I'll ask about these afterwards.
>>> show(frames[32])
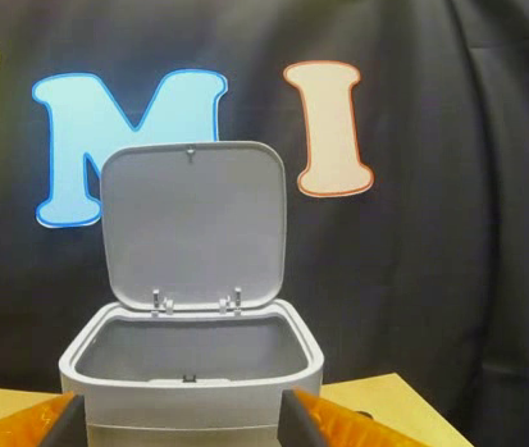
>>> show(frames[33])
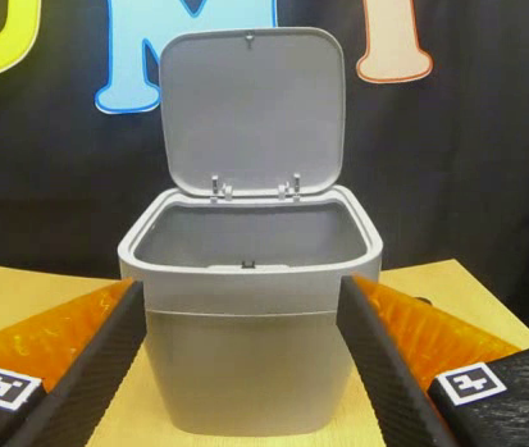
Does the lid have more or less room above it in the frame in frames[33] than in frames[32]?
less

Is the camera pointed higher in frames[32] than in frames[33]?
yes

